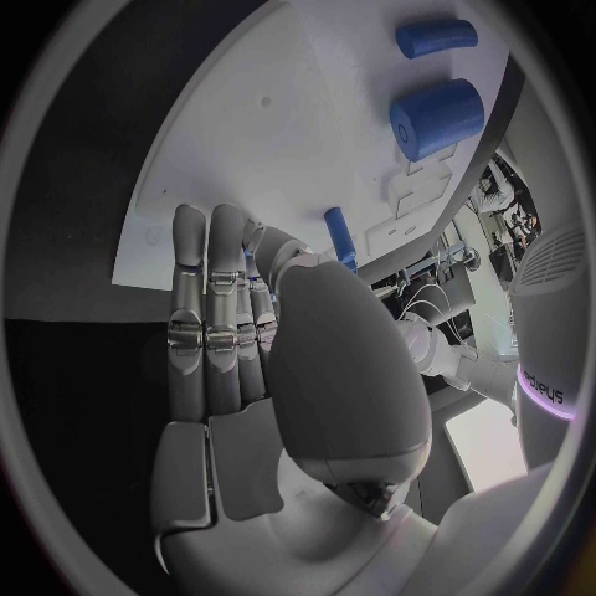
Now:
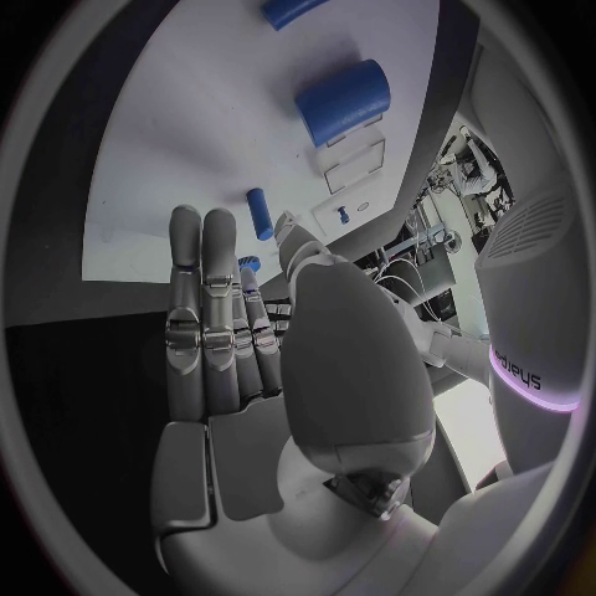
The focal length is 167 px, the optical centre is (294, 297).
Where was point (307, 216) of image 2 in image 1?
[361, 237]
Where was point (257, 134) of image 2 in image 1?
[351, 151]
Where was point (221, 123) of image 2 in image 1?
[325, 129]
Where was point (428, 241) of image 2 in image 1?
[449, 260]
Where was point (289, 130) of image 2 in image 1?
[378, 154]
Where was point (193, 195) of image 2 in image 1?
[271, 206]
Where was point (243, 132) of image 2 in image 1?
[341, 145]
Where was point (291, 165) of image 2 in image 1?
[366, 187]
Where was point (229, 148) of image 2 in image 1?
[322, 158]
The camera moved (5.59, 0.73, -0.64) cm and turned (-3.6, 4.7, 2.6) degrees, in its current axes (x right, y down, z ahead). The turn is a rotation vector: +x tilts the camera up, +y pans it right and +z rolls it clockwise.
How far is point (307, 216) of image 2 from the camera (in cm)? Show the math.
Same point in image 1: (361, 237)
Lens distortion: too large to triangulate
Depth by eye ≈ 23.3 cm
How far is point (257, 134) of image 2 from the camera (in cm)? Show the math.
Same point in image 1: (351, 151)
Lens distortion: too large to triangulate
Depth by eye ≈ 10.1 cm
